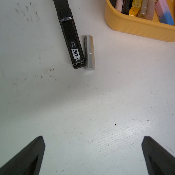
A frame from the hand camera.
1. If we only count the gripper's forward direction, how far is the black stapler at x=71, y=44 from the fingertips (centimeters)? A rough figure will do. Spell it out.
sixteen centimetres
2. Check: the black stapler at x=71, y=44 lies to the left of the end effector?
yes
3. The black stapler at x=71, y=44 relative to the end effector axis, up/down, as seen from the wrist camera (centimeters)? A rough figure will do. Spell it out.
up by seven centimetres
